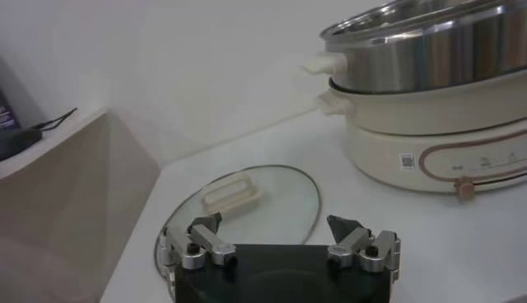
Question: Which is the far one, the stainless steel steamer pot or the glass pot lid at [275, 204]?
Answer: The glass pot lid is the farther one.

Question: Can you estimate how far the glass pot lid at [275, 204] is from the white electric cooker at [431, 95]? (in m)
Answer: ~0.265 metres

